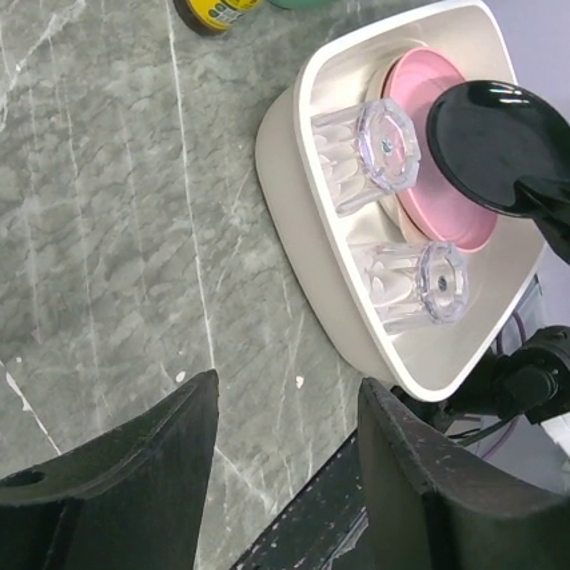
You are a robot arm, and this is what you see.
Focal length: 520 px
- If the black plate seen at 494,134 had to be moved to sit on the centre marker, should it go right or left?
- Left
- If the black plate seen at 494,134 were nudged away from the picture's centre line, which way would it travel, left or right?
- Right
